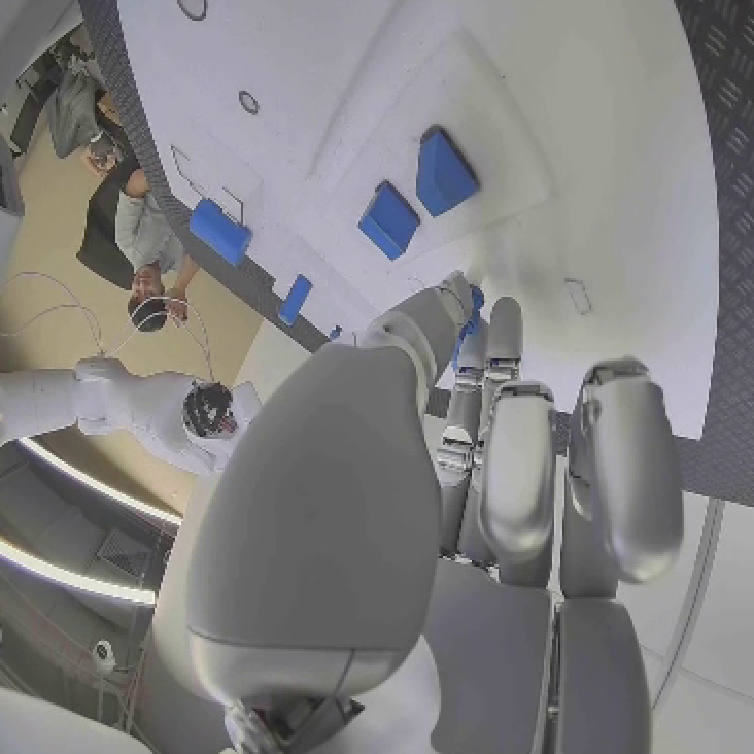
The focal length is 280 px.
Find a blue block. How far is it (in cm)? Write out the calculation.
Pixel: (446, 178)
Edges: (420, 149), (459, 202)
Size in pixels = sqrt((459 - 420)^2 + (202 - 149)^2) = 66 px
Real size: about 2.0 cm
Depth = focal length * real size / size in pixels = 280 * 2.0 / 66 = 8.5 cm
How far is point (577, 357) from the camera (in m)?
0.144
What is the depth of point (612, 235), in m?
0.079
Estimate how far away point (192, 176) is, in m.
0.147
